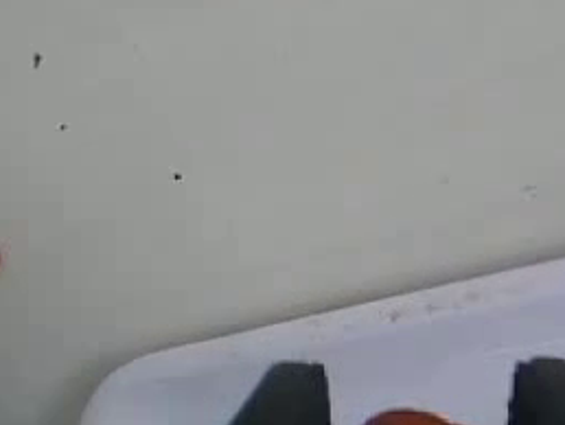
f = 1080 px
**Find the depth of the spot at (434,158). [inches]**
9.4 in

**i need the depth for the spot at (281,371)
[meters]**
0.116 m

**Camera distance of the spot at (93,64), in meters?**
0.288 m

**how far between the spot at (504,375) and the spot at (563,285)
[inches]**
1.1 in

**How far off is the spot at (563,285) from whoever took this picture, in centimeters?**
21.8 cm

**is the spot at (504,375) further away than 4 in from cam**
yep

